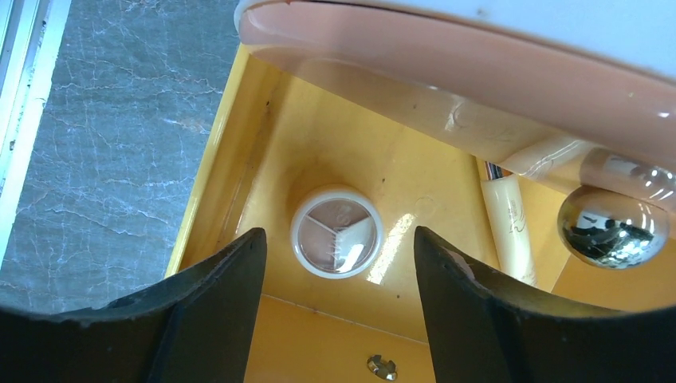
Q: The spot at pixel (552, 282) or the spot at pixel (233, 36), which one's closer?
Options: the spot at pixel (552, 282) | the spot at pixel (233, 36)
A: the spot at pixel (552, 282)
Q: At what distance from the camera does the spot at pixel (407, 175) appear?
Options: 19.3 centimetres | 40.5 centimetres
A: 19.3 centimetres
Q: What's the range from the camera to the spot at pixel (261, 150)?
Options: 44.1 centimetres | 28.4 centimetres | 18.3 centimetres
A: 18.3 centimetres
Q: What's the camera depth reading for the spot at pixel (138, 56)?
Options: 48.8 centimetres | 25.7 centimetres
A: 25.7 centimetres
